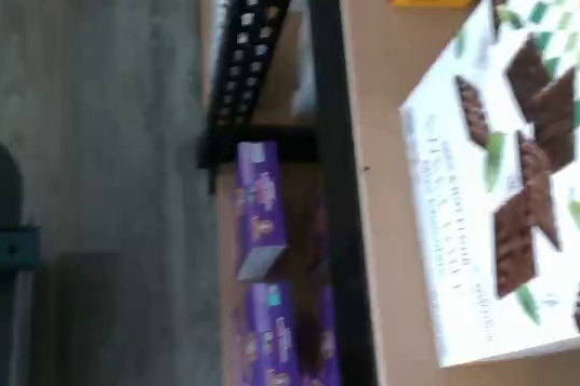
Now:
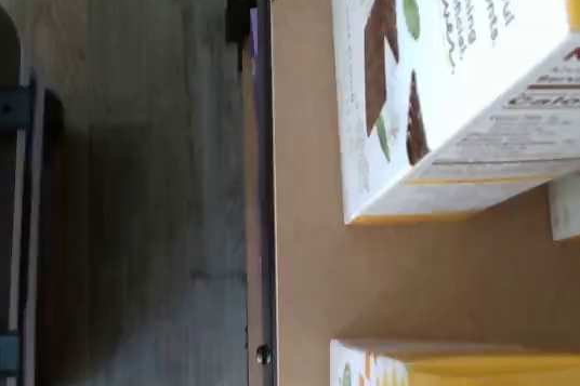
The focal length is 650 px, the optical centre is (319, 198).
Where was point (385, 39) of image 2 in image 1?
[536, 228]
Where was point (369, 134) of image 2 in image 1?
[501, 298]
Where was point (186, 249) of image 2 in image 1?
[157, 377]
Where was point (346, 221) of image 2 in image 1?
[443, 364]
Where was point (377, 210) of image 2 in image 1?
[491, 358]
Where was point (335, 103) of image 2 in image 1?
[422, 258]
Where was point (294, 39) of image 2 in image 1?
[383, 204]
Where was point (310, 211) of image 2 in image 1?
[411, 356]
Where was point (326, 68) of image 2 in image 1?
[411, 229]
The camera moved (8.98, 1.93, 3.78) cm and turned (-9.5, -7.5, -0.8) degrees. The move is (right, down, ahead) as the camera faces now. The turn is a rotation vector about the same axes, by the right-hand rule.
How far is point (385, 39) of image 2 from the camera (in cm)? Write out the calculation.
Same point in image 1: (536, 228)
Lens distortion: small
With the camera's turn undone = (536, 228) rotated by (9.5, 7.5, 0.8) degrees = (638, 122)
Parallax in x = 638 − 385 = 253 px
Pixels from centre = 638 − 319 = 319 px
Depth = (focal length × move right − pixels from centre × move ahead) ÷ parallax = (650 × 8.98 − 319 × 3.78) ÷ 253 = (5837 − 1205.82) ÷ 253 = 4631.18 ÷ 253 = 18.3 cm
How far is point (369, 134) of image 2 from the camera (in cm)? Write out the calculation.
Same point in image 1: (501, 298)
Lens distortion: small
With the camera's turn undone = (501, 298) rotated by (9.5, 7.5, 0.8) degrees = (593, 195)
Parallax in x = 593 − 369 = 224 px
Pixels from centre = 593 − 319 = 274 px
Depth = (focal length × move right − pixels from centre × move ahead) ÷ parallax = (650 × 8.98 − 274 × 3.78) ÷ 224 = (5837 − 1035.72) ÷ 224 = 4801.28 ÷ 224 = 21.4 cm
